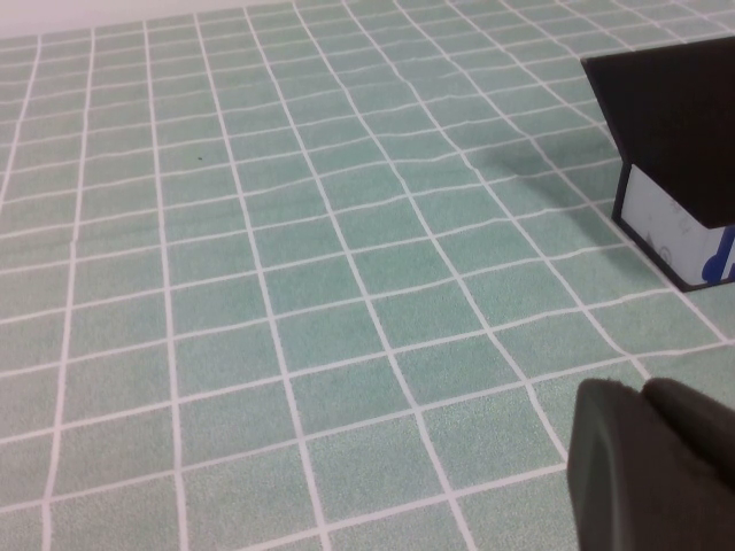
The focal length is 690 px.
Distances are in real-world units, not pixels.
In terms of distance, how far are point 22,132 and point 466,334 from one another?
39.2cm

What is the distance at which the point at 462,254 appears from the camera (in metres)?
0.38

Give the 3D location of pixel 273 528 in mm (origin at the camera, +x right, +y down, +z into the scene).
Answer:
(-33, 89, 255)

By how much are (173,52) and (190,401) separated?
44.0 cm

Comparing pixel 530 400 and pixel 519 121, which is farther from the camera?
pixel 519 121

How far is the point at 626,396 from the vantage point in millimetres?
103

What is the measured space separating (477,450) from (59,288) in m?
0.24

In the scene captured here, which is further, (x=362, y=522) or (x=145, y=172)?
(x=145, y=172)

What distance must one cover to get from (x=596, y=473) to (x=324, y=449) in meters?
0.21

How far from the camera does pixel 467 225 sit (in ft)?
1.30

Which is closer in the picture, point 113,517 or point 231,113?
point 113,517

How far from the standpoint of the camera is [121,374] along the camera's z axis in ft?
1.05

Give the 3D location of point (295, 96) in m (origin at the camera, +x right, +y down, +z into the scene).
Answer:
(-0.053, -0.148, 0.548)

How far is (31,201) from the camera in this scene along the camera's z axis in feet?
1.47

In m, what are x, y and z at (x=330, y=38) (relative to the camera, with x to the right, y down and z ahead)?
(-0.031, -0.228, 0.643)

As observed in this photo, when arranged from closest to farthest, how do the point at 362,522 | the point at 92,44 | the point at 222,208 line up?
the point at 362,522
the point at 222,208
the point at 92,44

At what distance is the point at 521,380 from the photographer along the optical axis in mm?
303

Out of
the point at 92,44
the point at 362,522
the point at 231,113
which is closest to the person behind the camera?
the point at 362,522

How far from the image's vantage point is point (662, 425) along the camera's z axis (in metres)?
0.09

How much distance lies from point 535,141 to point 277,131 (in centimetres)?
18.2

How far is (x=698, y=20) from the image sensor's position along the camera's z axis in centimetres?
62.6

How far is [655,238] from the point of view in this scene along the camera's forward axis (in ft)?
1.16

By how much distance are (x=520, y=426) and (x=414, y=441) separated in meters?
0.04
